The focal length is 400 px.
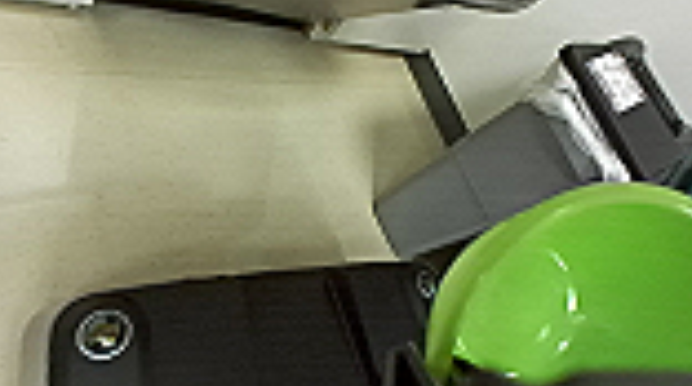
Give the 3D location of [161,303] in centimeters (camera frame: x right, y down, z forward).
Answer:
(-24.4, 14.7, 54.0)

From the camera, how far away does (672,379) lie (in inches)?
5.51

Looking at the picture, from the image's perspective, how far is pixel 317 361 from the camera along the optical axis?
63.1 centimetres

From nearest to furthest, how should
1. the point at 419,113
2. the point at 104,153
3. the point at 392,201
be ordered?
the point at 104,153
the point at 392,201
the point at 419,113

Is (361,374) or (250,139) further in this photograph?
(250,139)

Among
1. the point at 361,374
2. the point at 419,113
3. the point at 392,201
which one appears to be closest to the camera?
the point at 361,374

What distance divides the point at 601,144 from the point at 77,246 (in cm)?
96.6

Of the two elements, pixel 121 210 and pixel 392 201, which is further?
pixel 392 201

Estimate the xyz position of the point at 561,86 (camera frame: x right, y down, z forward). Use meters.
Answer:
(0.396, -0.196, 0.731)

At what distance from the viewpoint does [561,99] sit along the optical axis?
2.338 feet

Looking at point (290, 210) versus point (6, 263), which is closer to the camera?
point (6, 263)

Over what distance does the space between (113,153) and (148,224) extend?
6.65 inches

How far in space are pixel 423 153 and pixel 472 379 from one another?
1323mm

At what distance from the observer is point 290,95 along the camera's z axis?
46.66 inches

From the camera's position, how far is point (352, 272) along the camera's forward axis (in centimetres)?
71.6

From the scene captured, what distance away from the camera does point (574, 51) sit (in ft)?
2.433

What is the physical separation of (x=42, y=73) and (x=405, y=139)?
3.300 ft

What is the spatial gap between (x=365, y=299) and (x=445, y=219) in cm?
40.0

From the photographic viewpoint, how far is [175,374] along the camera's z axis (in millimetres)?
504

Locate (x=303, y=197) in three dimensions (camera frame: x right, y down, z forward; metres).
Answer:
(-0.112, 0.012, 1.078)

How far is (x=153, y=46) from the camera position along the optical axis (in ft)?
3.258

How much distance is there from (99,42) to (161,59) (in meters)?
0.130

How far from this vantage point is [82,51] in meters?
0.892
